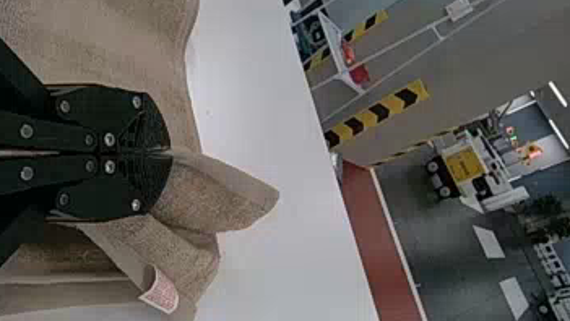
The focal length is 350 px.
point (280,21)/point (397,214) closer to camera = Point (280,21).
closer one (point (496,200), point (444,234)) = Point (444,234).
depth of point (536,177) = 9.5 m.
